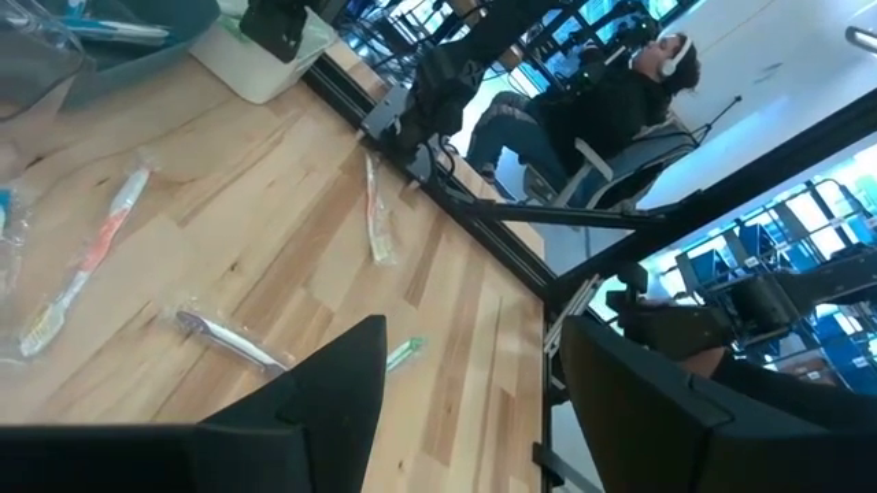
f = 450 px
To be in line with the toothbrush at (47, 326), the fingertips should slide 0.26 m to the left.
From the viewpoint of this photo, the toothbrush at (47, 326) is 0.28 m away.
